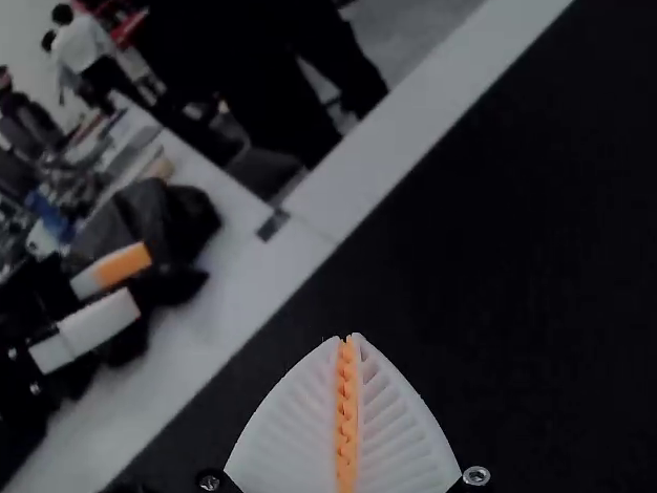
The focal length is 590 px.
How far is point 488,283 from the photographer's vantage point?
41.4cm

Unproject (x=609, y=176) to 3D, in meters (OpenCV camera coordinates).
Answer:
(0.214, -0.054, 0.393)

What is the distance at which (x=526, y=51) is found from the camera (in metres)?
0.577

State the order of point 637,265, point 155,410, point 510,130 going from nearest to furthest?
point 637,265, point 510,130, point 155,410

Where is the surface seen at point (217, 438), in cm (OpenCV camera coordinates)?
(-10.2, 17.6, 49.7)

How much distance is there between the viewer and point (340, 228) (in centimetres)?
60.4

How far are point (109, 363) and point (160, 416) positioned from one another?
0.182 m

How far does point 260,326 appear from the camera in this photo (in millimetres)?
569

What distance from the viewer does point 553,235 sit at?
1.309 feet

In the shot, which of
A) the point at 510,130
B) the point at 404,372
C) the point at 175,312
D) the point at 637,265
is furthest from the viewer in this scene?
the point at 175,312

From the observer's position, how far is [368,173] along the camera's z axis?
2.090ft

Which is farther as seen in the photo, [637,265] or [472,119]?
[472,119]

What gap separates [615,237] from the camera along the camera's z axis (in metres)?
0.358

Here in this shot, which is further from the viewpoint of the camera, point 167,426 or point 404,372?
point 167,426

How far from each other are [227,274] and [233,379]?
0.189m

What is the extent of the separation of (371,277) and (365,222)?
7.6 centimetres

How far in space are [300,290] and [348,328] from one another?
0.096 meters

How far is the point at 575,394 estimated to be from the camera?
1.019 ft

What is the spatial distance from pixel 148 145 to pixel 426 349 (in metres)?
1.187

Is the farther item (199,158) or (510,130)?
(199,158)

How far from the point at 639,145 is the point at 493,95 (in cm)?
20.3

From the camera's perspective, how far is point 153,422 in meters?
0.604

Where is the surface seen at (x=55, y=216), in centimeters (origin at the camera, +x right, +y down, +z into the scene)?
(-71.6, -8.1, 136.0)
